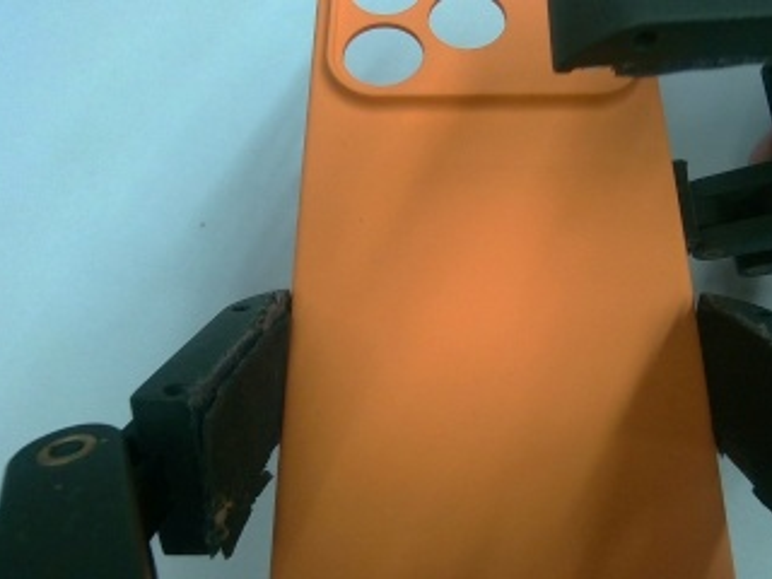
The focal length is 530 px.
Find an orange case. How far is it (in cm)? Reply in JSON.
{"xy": [500, 452], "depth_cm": 7.8}
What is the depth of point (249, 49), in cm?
19.1
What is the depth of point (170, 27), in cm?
19.0
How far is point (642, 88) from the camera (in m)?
0.10
